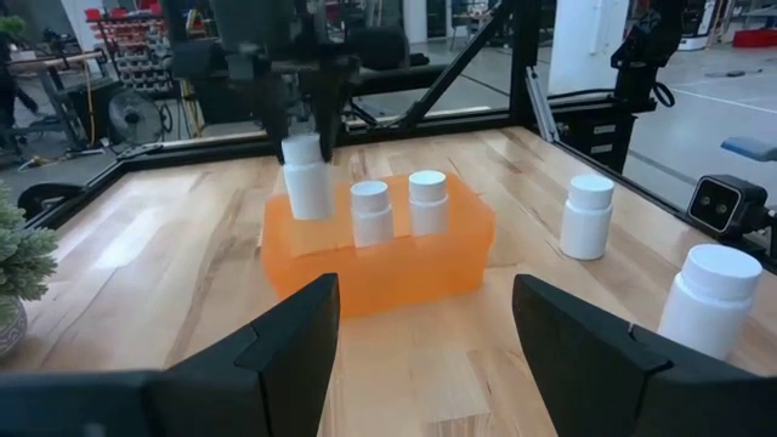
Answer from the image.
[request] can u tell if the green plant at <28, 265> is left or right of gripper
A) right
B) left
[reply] B)
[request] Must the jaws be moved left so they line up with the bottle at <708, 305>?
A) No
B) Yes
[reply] A)
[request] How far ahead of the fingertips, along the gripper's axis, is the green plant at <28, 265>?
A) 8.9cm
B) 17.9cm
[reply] B)
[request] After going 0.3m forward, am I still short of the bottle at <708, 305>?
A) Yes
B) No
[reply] B)
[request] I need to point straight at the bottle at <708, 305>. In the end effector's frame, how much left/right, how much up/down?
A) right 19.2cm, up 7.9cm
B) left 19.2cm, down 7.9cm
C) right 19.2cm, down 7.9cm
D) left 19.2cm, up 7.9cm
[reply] C)
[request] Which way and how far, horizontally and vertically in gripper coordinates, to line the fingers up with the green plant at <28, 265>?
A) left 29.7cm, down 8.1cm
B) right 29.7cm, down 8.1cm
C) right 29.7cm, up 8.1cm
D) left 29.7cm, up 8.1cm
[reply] A)
